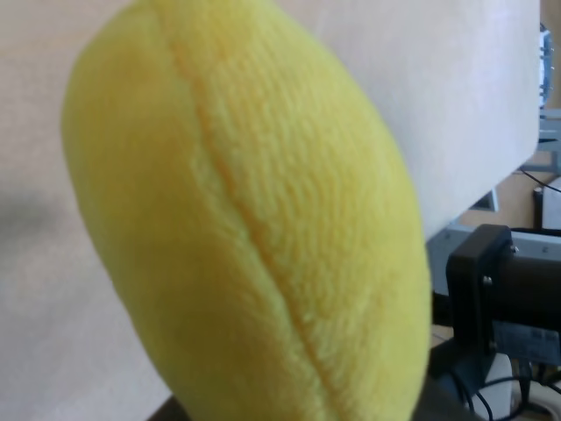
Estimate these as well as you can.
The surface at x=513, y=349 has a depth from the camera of 48 cm.
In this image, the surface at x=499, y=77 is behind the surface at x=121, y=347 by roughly 33 cm.
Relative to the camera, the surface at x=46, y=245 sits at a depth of 24 cm.
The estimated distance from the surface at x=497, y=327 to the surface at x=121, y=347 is 35 cm.
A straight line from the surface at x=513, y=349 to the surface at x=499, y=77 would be 30 cm long.
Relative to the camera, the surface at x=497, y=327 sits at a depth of 48 cm.
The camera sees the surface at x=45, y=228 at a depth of 24 cm.
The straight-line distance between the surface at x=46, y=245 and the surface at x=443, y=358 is 36 cm.
